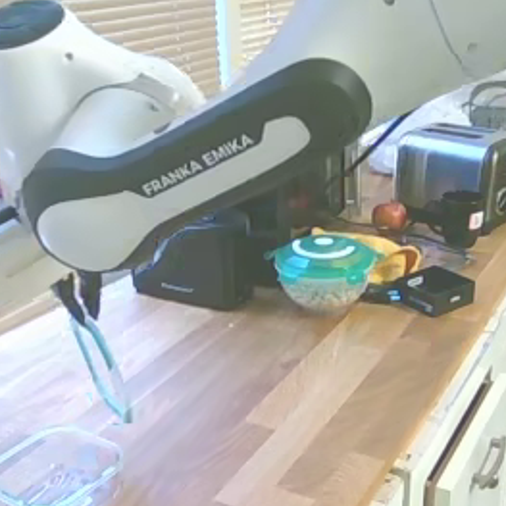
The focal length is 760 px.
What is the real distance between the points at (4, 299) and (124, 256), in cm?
21.7
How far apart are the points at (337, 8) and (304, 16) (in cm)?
2.1
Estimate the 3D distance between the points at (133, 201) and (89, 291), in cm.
31.3
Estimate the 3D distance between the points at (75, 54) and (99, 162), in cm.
10.2
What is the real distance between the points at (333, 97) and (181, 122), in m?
0.098
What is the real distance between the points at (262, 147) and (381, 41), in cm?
8.8
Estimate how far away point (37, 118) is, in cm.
56.4
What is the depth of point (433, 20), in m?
0.405
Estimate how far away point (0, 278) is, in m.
0.674
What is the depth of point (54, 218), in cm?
50.9
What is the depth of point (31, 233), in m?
0.666
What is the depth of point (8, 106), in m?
0.557
